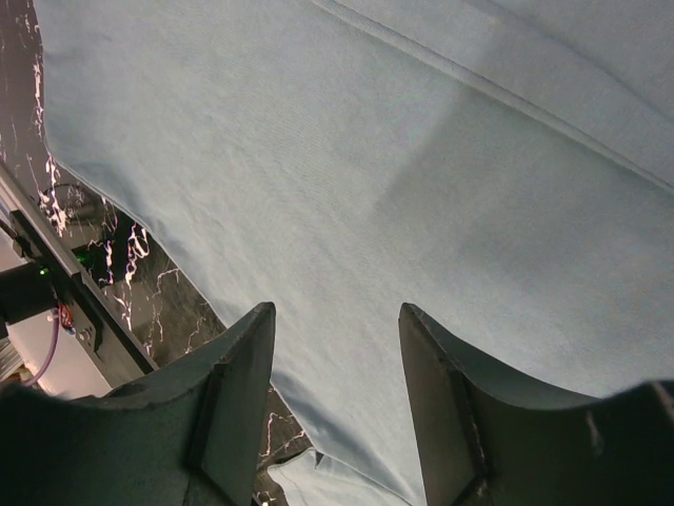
[request] If I'm looking through this camera, how far away is the point at (271, 69)? Round it.
[reply] 0.19 m
[request] How far do you reckon the point at (37, 229) is from the point at (595, 195)? Round it.
[reply] 0.57 m
[request] Which is the more distant of the point at (129, 115) and the point at (354, 51)?
[reply] the point at (129, 115)
[request] Depth of the point at (37, 229) from the viewer? Round it.
[reply] 0.49 m
[request] Less than 0.11 m between the lens and the point at (389, 367)? True or false?
[reply] false
[request] Give me the range from the camera to the point at (185, 146). Round it.
[reply] 0.26 m
